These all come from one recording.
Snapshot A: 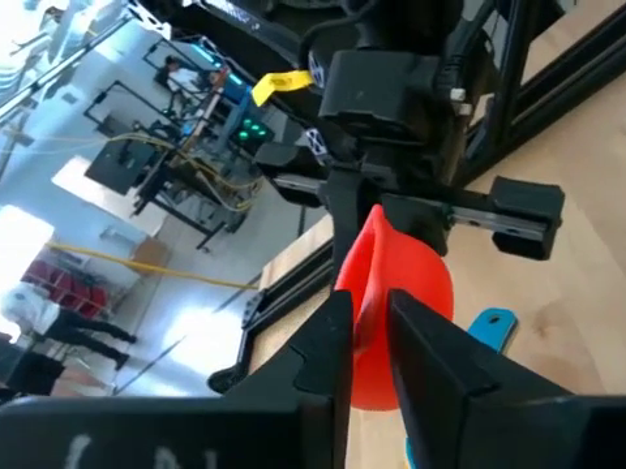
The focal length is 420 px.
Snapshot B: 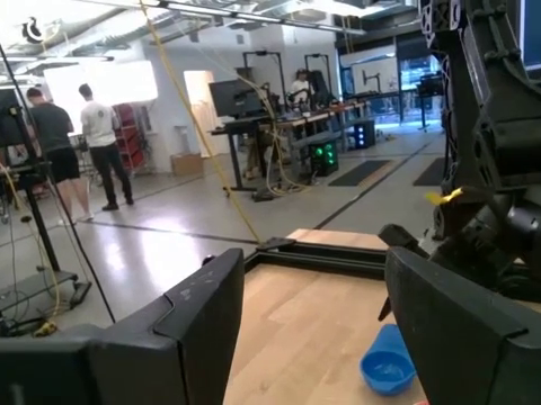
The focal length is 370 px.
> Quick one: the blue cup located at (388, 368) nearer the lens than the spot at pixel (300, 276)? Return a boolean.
True
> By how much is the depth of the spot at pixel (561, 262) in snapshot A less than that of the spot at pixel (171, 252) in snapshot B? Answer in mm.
3009 millimetres.
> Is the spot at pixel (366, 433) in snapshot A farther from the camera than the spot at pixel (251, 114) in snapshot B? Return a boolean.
False
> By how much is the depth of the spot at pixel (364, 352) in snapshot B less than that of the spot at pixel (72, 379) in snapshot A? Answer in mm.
3963 millimetres.
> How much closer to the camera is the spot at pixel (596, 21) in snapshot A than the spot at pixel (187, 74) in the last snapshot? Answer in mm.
4988 millimetres.
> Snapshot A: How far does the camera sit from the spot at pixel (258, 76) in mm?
448 millimetres.
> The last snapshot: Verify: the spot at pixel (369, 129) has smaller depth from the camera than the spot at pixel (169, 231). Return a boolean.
False
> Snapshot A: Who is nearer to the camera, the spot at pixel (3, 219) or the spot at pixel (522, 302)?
The spot at pixel (522, 302).
